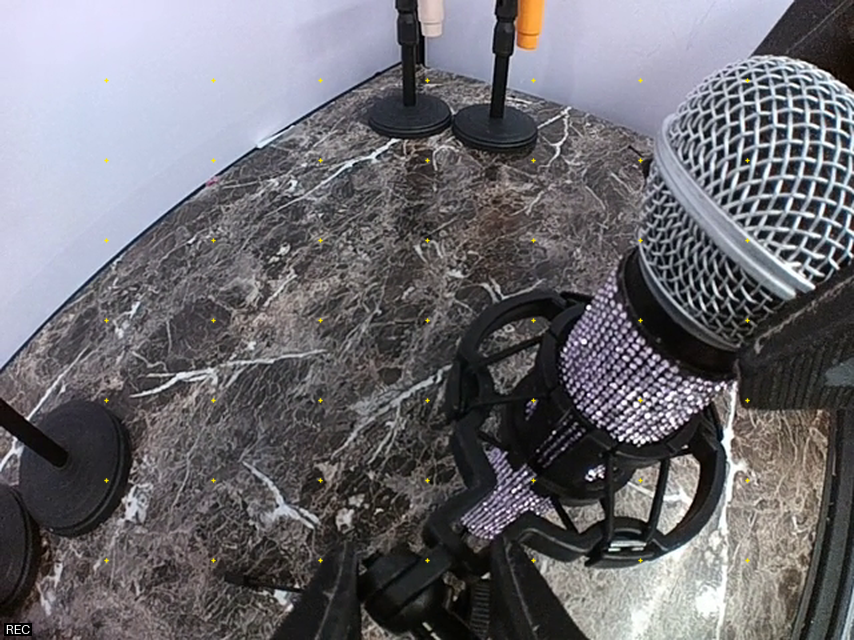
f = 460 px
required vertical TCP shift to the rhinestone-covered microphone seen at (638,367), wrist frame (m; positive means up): 0.04
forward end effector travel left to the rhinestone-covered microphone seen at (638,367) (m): 0.01
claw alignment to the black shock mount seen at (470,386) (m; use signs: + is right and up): (0.01, 0.02)
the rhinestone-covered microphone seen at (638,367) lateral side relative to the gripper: right
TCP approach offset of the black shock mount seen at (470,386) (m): 0.05
